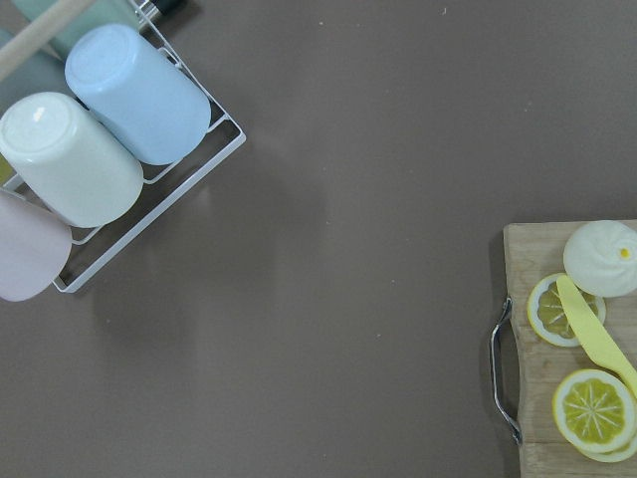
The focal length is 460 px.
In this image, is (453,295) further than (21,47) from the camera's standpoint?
Yes

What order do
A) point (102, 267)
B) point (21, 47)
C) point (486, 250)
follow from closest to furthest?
point (21, 47) < point (486, 250) < point (102, 267)

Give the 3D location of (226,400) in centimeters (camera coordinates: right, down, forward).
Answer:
(-7.8, 13.4, 39.1)

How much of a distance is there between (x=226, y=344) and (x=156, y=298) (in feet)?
0.246

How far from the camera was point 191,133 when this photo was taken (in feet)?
1.074

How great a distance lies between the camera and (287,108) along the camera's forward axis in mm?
428

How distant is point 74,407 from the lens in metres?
0.400

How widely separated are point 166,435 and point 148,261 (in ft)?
0.493

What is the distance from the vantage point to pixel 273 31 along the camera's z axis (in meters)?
0.441

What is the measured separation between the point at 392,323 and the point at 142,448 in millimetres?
236

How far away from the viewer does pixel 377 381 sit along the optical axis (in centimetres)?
38.4

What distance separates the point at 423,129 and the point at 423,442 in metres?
0.266

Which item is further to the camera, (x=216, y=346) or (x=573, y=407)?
(x=216, y=346)

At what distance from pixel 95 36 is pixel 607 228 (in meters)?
0.370

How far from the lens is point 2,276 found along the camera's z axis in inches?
11.39

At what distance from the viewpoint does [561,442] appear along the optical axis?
1.131 feet

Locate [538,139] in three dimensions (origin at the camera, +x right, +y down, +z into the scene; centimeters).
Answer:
(19.2, -8.9, 40.4)

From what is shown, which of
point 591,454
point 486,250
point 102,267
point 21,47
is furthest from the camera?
point 102,267

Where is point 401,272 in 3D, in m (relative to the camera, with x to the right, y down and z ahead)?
(0.071, 0.026, 0.396)

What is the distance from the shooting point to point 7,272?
0.950 feet

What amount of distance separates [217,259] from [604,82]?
377mm

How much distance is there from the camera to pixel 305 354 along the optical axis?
0.392 meters
